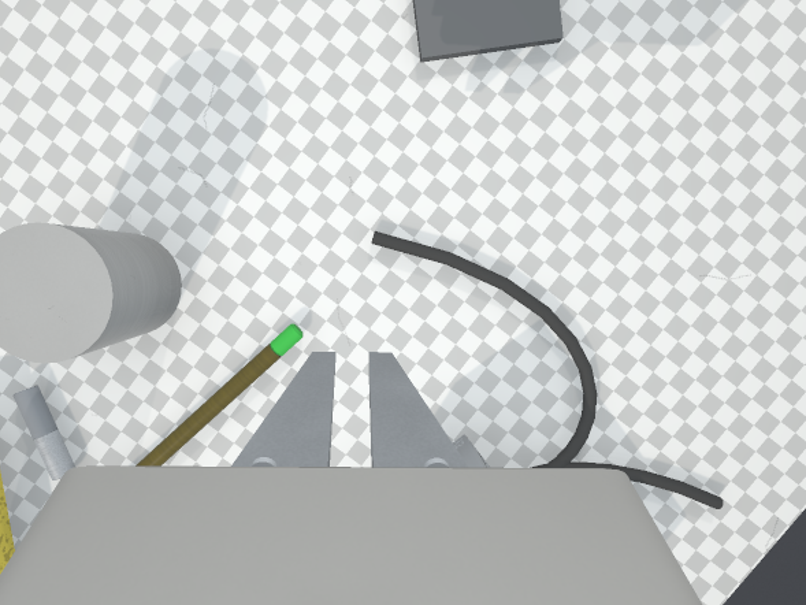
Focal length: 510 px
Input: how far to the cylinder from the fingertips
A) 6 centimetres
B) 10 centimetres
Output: B
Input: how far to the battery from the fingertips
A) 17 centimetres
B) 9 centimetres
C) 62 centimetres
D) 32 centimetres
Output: A
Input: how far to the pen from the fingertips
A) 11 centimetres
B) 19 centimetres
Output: A
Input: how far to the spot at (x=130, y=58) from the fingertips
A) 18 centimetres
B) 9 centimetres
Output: A
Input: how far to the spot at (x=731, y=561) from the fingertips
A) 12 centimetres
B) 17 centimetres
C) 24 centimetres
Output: C
